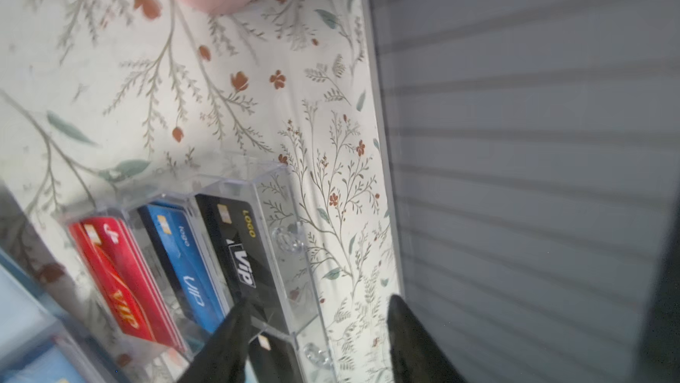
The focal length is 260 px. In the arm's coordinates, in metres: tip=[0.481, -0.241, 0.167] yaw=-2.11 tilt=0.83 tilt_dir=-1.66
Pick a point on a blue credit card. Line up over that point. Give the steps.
Blue credit card: pixel (165, 218)
Where the gripper would land: (232, 253)
Error right in the image: about -0.025 m
Error up in the image: about 0.019 m
Image right, in the arm's axes = (cos(yaw), sin(yaw)) = (cos(-2.11), sin(-2.11)) = (-0.513, -0.858)
Image up, in the arm's axes = (-sin(yaw), cos(yaw)) = (0.858, -0.513)
Move = error right * image right + error up * image up = -0.025 * (-0.513, -0.858) + 0.019 * (0.858, -0.513) = (0.029, 0.012) m
New position = tip + move = (0.481, -0.241) + (0.029, 0.012) = (0.510, -0.229) m
Distance to move = sqrt(0.029^2 + 0.012^2) = 0.031 m
Lined up before moving (within 0.02 m)? 0.031 >= 0.02, so no
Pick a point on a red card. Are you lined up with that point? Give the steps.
Red card: pixel (108, 248)
Where the gripper would land: (232, 253)
Error right in the image: about -0.047 m
Error up in the image: about 0.002 m
Image right, in the arm's axes = (cos(yaw), sin(yaw)) = (cos(-2.11), sin(-2.11)) = (-0.513, -0.858)
Image up, in the arm's axes = (-sin(yaw), cos(yaw)) = (0.858, -0.513)
Move = error right * image right + error up * image up = -0.047 * (-0.513, -0.858) + 0.002 * (0.858, -0.513) = (0.026, 0.039) m
New position = tip + move = (0.481, -0.241) + (0.026, 0.039) = (0.507, -0.202) m
Distance to move = sqrt(0.026^2 + 0.039^2) = 0.047 m
Lined up (within 0.02 m)? 0.047 >= 0.02, so no
